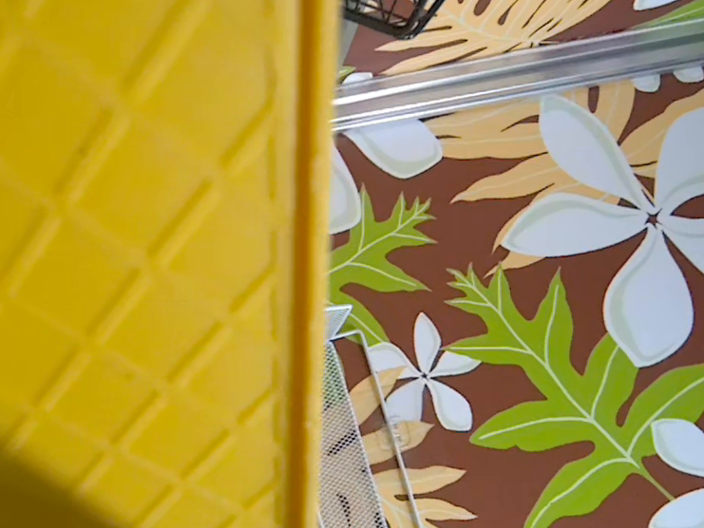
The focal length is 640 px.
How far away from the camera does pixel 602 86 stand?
2.573ft

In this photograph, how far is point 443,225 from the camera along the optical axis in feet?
2.29

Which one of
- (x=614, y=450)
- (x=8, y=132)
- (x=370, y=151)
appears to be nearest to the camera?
(x=8, y=132)

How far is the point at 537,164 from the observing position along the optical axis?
2.427 ft

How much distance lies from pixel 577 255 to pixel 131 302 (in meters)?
0.69

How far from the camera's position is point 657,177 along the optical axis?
2.503 feet

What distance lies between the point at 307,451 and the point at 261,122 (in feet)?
0.12

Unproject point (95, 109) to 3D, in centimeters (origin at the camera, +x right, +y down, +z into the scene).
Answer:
(-2.0, -1.2, 5.0)

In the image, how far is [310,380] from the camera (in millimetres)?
70

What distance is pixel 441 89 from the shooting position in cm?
71.9

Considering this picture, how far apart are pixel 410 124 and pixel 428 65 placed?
55 mm

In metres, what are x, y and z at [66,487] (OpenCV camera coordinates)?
(-0.031, 0.024, 0.065)

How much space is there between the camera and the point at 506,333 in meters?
0.68

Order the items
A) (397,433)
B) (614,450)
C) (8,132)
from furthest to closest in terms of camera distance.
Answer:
(614,450), (397,433), (8,132)

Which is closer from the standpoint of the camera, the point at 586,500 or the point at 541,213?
the point at 586,500

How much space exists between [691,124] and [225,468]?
799 mm

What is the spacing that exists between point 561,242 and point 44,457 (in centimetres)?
68.9

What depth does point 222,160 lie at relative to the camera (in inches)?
2.19

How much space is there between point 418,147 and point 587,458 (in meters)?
0.31

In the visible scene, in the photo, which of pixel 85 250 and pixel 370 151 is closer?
pixel 85 250

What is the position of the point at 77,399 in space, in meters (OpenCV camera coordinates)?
(-0.028, 0.013, 0.061)

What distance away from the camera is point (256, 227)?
60 millimetres

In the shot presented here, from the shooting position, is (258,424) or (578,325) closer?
(258,424)
